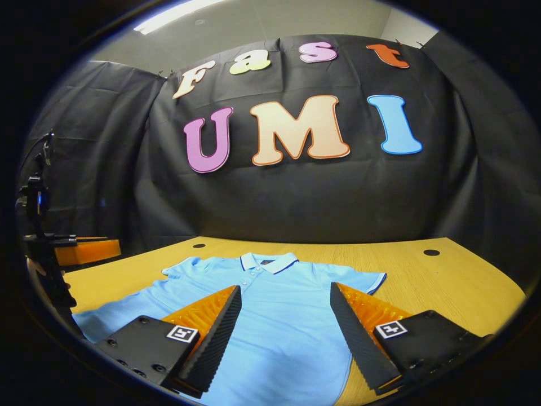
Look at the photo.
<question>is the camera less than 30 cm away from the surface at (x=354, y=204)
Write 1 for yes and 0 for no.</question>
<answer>0</answer>
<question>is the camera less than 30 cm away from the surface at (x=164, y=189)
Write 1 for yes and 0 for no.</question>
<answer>0</answer>
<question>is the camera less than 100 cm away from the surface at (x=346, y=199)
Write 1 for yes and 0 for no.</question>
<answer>1</answer>
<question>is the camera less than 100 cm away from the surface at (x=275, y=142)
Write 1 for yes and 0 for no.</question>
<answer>1</answer>
